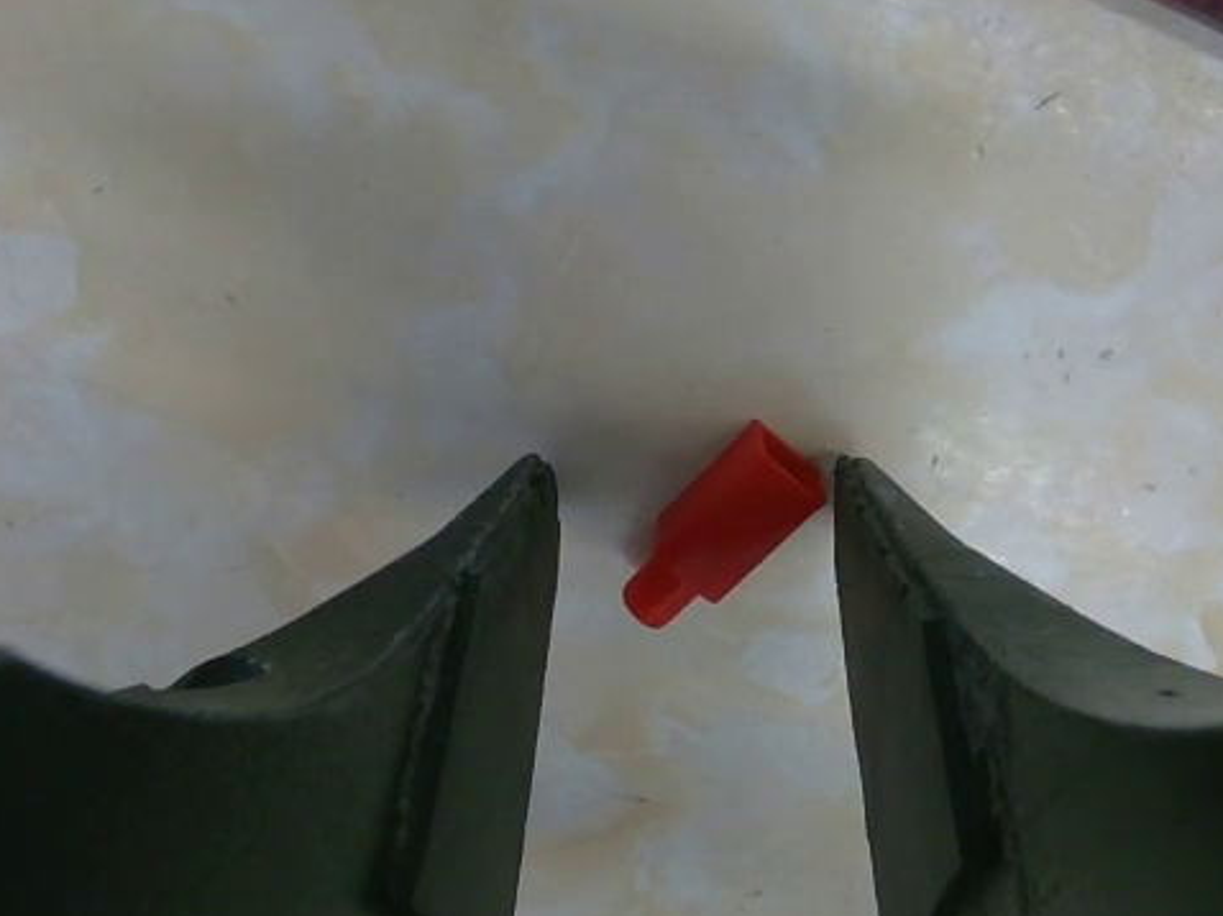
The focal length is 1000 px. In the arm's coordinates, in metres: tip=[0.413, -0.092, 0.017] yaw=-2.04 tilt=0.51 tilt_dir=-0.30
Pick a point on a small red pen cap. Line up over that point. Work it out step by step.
Small red pen cap: pixel (745, 505)
Spot straight below the gripper: (700, 488)
Offset right in the image: about 0.007 m
Offset up in the image: about 0.001 m
Image right, in the arm's axes = (cos(yaw), sin(yaw)) = (cos(-2.04), sin(-2.04)) = (-0.452, -0.892)
Image up, in the arm's axes = (-sin(yaw), cos(yaw)) = (0.892, -0.452)
Move = offset right * image right + offset up * image up = 0.007 * (-0.452, -0.892) + 0.001 * (0.892, -0.452) = (-0.002, -0.007) m
Target = tip + move = (0.413, -0.092) + (-0.002, -0.007) = (0.411, -0.099) m
Distance to move = sqrt((-0.002)^2 + (-0.007)^2) = 0.007 m
Lined up before moving (within 0.02 m)? 0.007 < 0.02, so yes
